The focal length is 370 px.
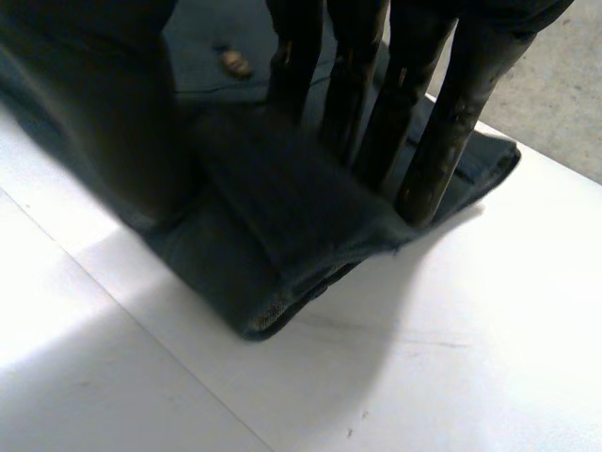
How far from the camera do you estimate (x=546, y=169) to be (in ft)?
1.385

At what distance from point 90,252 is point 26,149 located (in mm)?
56

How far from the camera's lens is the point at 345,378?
4.05 inches

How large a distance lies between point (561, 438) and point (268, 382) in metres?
0.094

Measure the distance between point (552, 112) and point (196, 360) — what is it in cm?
55.1

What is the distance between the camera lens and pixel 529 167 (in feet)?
1.289

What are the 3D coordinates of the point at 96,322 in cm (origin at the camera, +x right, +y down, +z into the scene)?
(-5.0, 2.5, 9.1)

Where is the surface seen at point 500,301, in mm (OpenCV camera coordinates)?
(88, 34, 160)

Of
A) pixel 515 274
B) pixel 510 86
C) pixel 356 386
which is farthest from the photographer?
pixel 510 86

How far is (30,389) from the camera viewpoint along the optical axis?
0.075m

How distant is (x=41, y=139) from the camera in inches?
5.37

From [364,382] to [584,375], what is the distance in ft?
0.327

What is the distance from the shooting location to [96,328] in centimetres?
9.0

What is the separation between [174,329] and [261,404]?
0.029 meters

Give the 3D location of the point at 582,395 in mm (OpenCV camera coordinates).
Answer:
(102, 62, 132)

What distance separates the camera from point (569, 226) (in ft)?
0.897

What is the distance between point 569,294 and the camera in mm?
189

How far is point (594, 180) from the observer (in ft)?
1.555

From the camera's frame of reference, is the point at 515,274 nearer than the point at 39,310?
No

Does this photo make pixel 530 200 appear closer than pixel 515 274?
No

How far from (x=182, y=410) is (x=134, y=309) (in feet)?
0.098

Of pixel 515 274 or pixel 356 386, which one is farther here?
pixel 515 274

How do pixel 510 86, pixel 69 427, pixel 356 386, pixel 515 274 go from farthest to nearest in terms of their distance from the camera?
pixel 510 86, pixel 515 274, pixel 356 386, pixel 69 427
